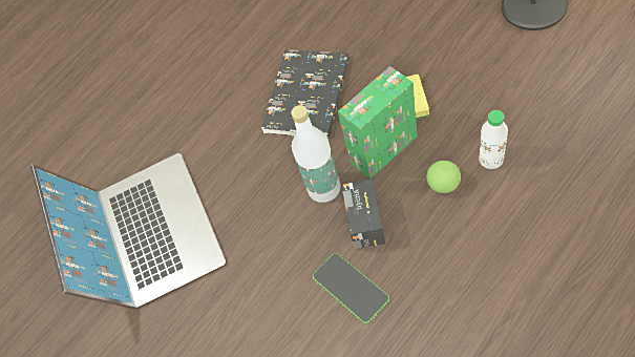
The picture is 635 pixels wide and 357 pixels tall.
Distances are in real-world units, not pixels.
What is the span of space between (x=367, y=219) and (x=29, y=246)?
2.730 feet

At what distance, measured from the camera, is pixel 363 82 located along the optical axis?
1.653 m

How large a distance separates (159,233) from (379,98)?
1.938ft

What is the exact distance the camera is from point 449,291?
1.361m

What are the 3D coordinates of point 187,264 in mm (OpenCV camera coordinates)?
(-291, 191, 1474)

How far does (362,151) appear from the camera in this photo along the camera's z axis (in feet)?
4.681

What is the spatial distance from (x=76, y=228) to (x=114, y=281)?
146mm

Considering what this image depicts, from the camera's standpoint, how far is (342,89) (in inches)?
65.06

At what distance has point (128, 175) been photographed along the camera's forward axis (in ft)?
5.362

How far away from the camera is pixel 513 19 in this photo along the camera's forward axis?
5.400 feet

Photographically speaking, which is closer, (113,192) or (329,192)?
(329,192)

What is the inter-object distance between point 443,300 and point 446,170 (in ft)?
0.888

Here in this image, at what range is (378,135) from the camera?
55.70 inches

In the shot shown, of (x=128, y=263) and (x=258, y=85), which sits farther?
(x=258, y=85)

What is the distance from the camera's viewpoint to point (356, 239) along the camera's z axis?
4.586 feet

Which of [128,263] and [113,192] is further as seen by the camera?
[113,192]

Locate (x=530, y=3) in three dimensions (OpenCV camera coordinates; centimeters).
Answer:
(51.0, -42.0, 166.1)
